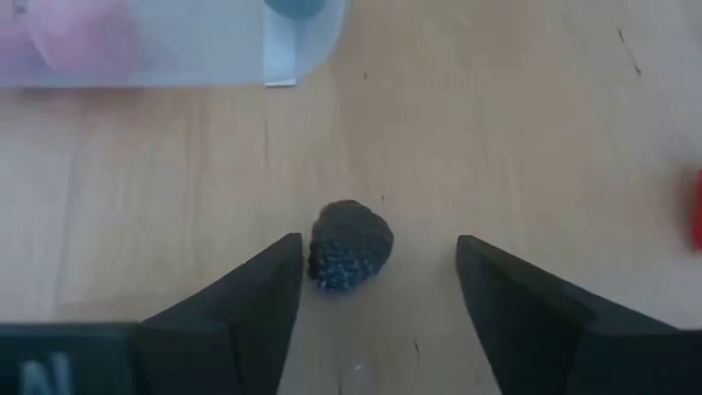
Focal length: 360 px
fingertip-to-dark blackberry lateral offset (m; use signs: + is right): -0.010
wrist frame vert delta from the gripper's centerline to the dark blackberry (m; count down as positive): -0.009
